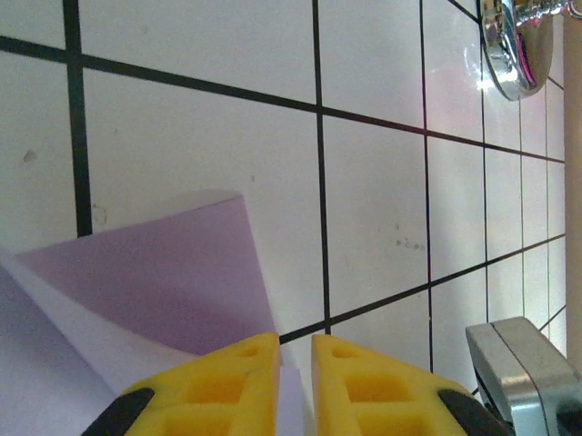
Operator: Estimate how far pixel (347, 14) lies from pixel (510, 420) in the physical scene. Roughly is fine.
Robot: Around 19 cm, point to point.
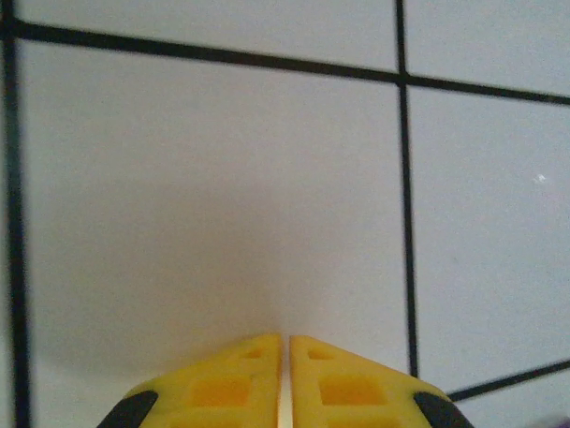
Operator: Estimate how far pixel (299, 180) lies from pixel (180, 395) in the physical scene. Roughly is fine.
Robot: Around 6 cm, point to point.
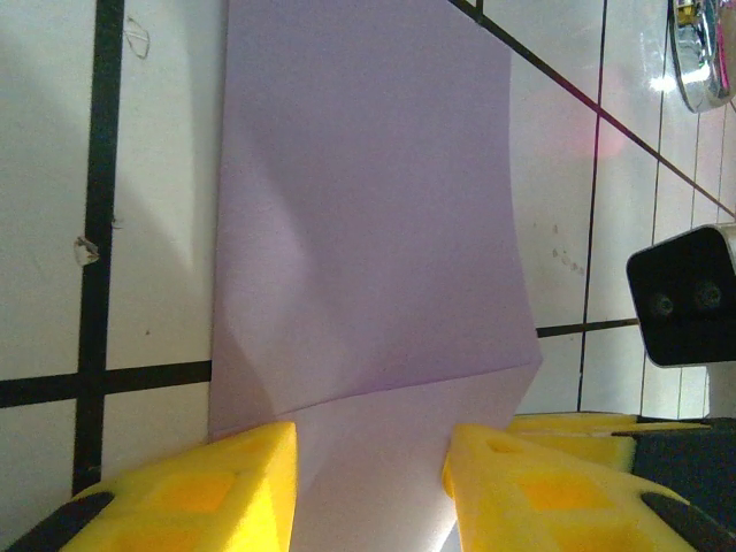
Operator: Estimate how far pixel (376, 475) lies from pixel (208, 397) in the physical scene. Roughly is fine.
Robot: Around 5 cm, point to point.
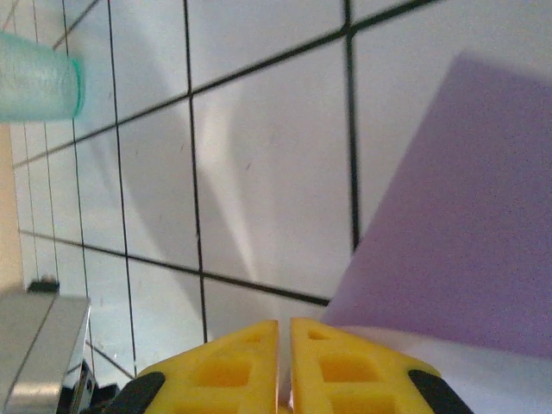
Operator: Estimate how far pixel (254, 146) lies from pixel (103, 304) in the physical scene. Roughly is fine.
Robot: Around 24 cm, point to point.
